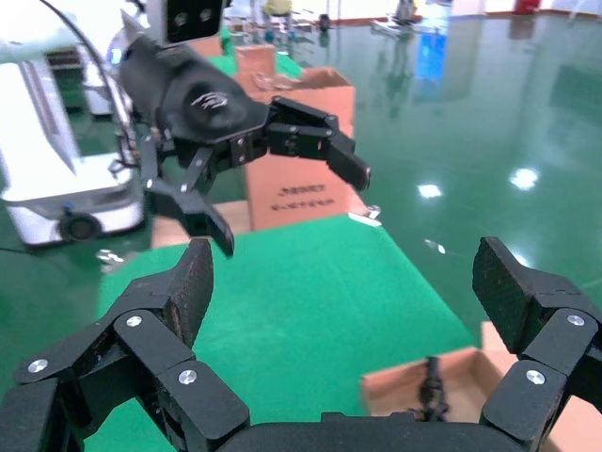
checking depth order, the brown carton at column 299, row 184 or the box at column 398, row 386 nearer the camera? Answer: the box
I need to know which is nearer the camera, the spot at pixel column 67, row 274 or the spot at pixel column 47, row 336. Answer: the spot at pixel column 47, row 336
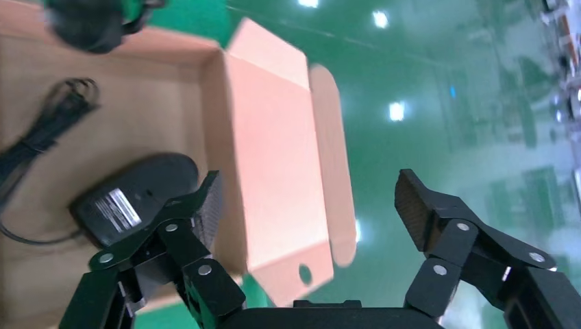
checking depth order, the spot at pixel column 95, row 287 or the raised lid at column 274, row 151 nearer the camera? Answer: the spot at pixel column 95, row 287
